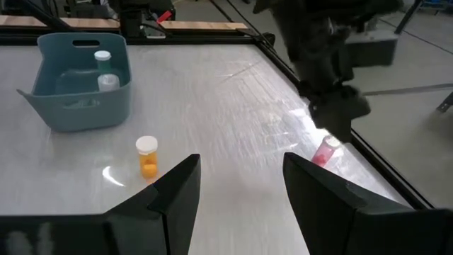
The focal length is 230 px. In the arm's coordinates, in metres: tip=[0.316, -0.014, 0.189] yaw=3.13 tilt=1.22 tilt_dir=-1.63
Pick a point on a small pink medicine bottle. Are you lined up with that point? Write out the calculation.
Small pink medicine bottle: pixel (325, 150)
Spot straight below the gripper: below the picture
Error right in the picture ≈ 0.165 m
Error up in the picture ≈ 0.173 m
Picture right, in the arm's axes = (cos(yaw), sin(yaw)) = (cos(3.13), sin(3.13)) = (-1.000, 0.012)
Picture up, in the arm's axes = (-sin(yaw), cos(yaw)) = (-0.012, -1.000)
Move = error right × picture right + error up × picture up = 0.165 × (-1.000, 0.012) + 0.173 × (-0.012, -1.000) = (-0.167, -0.171) m
New position = tip + move = (0.316, -0.014) + (-0.167, -0.171) = (0.149, -0.185) m
Distance to move = √((-0.167)² + (-0.171)²) = 0.239 m
Lined up (within 0.02 m)? 0.239 ≥ 0.02, so no
